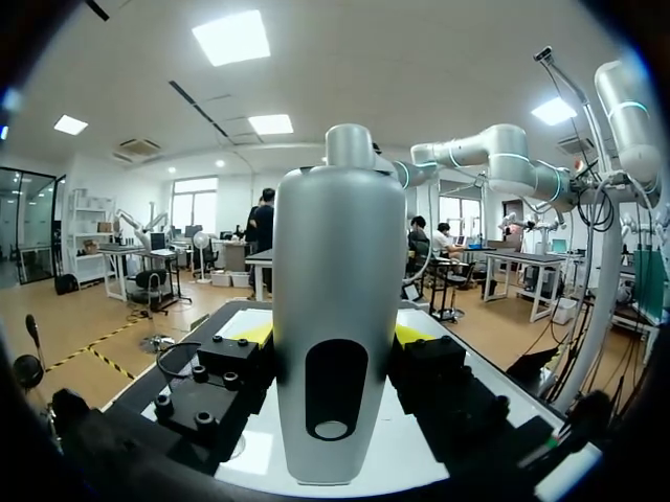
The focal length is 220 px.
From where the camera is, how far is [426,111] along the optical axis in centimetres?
240.8

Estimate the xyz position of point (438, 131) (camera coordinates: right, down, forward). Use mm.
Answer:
(1665, -1817, 2948)

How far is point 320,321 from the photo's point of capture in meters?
0.07

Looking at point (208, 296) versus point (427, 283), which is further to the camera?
point (427, 283)

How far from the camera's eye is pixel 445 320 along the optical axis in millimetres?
2248

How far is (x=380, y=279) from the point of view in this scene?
3.03 inches

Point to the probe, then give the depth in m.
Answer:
[337,325], 0.074 m

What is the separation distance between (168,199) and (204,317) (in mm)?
5692

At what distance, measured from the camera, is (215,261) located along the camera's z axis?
4.51 metres

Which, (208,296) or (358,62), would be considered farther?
(208,296)

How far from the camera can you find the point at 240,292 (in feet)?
10.97

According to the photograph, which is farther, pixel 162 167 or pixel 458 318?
pixel 162 167

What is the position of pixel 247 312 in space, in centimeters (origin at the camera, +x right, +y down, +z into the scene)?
(-27.0, 21.2, 62.7)

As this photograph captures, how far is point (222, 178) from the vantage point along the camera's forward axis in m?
5.07

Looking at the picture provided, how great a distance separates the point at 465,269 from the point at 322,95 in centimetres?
275.4

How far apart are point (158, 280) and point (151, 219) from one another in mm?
1995

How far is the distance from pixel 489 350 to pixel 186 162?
592.1 centimetres

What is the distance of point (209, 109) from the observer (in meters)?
2.19
